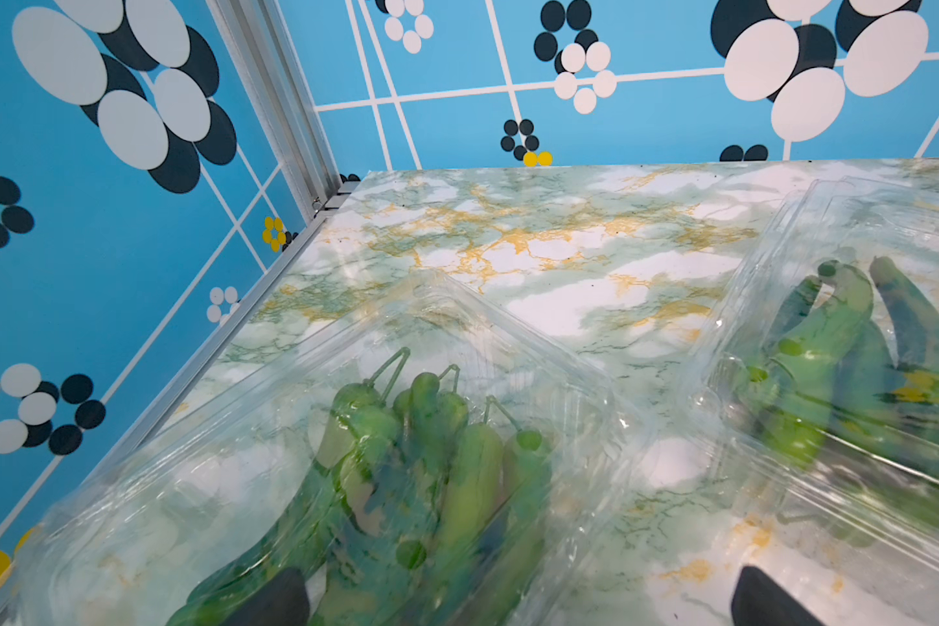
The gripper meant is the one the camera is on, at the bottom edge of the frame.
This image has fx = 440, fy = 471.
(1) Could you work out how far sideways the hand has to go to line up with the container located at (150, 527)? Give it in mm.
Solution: 170 to the left
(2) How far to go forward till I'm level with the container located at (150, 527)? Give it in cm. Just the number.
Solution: 8.4
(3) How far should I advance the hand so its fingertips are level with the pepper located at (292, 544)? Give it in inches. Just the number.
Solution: 2.0
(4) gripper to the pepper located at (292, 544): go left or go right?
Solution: left
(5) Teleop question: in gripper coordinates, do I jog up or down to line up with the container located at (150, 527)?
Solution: down
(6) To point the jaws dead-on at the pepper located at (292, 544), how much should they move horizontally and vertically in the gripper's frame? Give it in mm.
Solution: 81 to the left, 47 down
